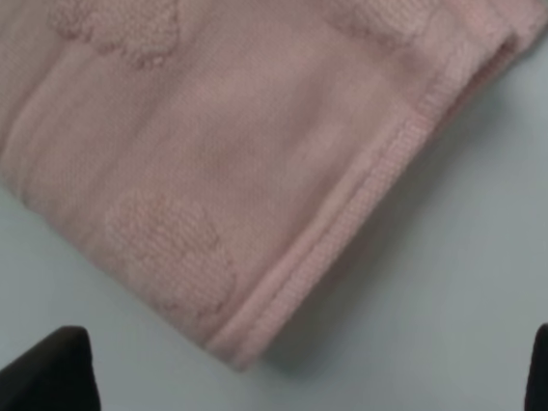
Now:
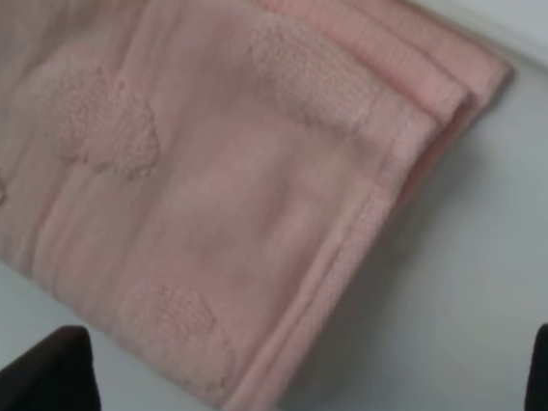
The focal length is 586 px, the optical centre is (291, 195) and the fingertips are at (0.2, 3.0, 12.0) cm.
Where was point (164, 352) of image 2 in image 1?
[153, 269]
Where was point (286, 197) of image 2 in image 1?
[317, 110]
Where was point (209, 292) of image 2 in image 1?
[216, 206]
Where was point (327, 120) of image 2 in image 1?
[379, 27]
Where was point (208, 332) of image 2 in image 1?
[210, 249]
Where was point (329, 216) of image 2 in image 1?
[361, 137]
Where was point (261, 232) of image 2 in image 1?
[285, 144]
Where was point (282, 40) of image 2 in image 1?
out of view
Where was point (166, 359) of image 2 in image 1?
[154, 277]
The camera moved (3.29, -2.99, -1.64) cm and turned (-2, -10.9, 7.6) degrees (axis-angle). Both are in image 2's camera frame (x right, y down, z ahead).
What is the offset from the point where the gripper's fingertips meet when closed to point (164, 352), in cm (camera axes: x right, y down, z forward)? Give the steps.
In image 1: (153, 269)
Lens distortion: small
Without the rotation = (153, 269) rotated by (2, 10.9, -7.6) degrees = (276, 257)
Parallax in x = 276 - 164 = 112 px
Pixels from centre = 276 - 291 = -15 px
Depth = (focal length * move right - pixels from centre * move ahead) / parallax = (586 * 3.29 - (-15) * (-1.64)) / 112 = (1927.94 - 24.6) / 112 = 1903.34 / 112 = 17.0 cm
Right of the camera = (x - centre x) * depth / focal length = (164 - 291) * 17.0 / 586 = -3.7 cm
Down from the camera = (y - centre y) * depth / focal length = (352 - 195) * 17.0 / 586 = 4.6 cm
From the fingertips = (right, down, depth) - fingertips = (-3.7, 4.6, 17.0) - (0.2, 3.0, 12.0) = (-3.9, 1.6, 5.0) cm
Is that point where the fingertips would close? no
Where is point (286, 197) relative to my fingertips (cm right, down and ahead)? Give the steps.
In image 1: (317, 110)
Lens distortion: small
Without the rotation = (317, 110) rotated by (2, 10.9, -7.6) degrees = (418, 76)
Parallax in x = 418 - 286 = 132 px
Pixels from centre = 418 - 291 = 127 px
Depth = (focal length * move right - pixels from centre * move ahead) / parallax = (586 * 3.29 - 127 * (-1.64)) / 132 = (1927.94 - (-208.28)) / 132 = 2136.22 / 132 = 16.2 cm
Right of the camera = (x - centre x) * depth / focal length = (286 - 291) * 16.2 / 586 = -0.1 cm
Down from the camera = (y - centre y) * depth / focal length = (197 - 195) * 16.2 / 586 = 0.1 cm
From the fingertips = (right, down, depth) - fingertips = (-0.1, 0.1, 16.2) - (0.2, 3.0, 12.0) = (-0.3, -2.9, 4.2) cm
Is that point where the fingertips would close? no
